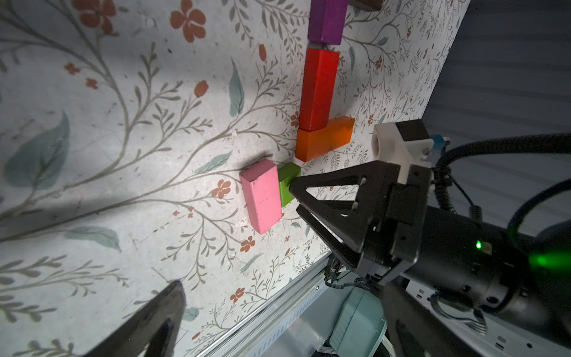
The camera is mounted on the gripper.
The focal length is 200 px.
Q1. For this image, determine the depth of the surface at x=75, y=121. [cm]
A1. 8.3

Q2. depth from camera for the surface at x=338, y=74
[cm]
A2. 20.1

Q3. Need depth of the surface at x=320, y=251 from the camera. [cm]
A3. 35.9

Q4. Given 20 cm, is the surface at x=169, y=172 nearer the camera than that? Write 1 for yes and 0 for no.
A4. 1

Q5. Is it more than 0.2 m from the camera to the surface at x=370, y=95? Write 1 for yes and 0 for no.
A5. 1

